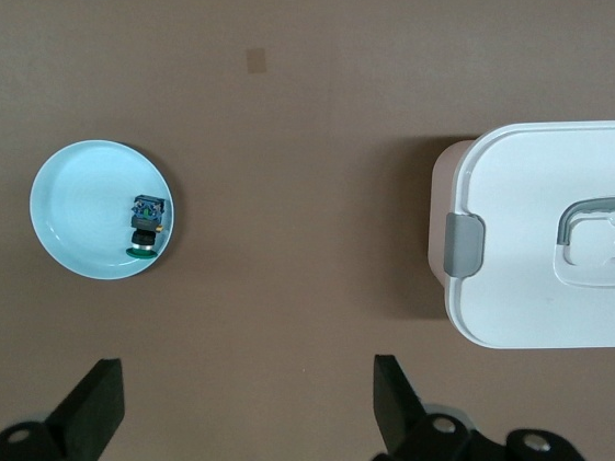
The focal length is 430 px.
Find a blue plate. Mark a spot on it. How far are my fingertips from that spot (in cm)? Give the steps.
Where the fingertips would meet: at (250, 363), depth: about 16.4 cm
Blue plate: at (77, 209), depth: about 56.3 cm
Forward = object depth - fingertip depth = 56.3 - 16.4 = 39.9 cm
Right of the fingertips: about -25.6 cm
Down from the fingertips: about -5.3 cm
Straight-line distance = sqrt(forward^2 + right^2 + down^2) = sqrt(39.9^2 + (-25.6)^2 + (-5.3)^2) = 47.7 cm
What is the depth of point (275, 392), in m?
0.625
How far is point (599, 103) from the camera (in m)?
0.545
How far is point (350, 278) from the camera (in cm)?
59.1
